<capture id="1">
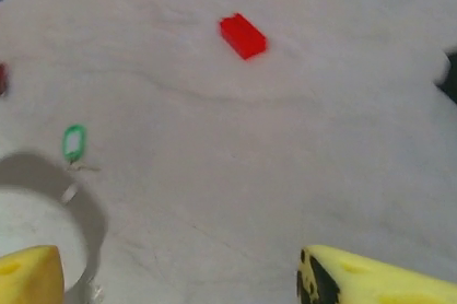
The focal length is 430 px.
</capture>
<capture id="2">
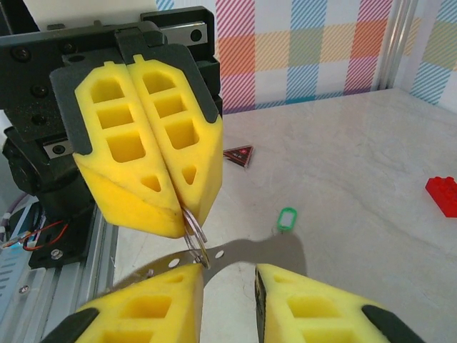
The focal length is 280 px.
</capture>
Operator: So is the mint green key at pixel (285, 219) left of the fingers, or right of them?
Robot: Right.
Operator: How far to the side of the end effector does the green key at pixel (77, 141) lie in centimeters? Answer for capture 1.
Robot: Left by 10.5 cm.
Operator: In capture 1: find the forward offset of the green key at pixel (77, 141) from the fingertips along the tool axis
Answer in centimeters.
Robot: 32.6 cm.
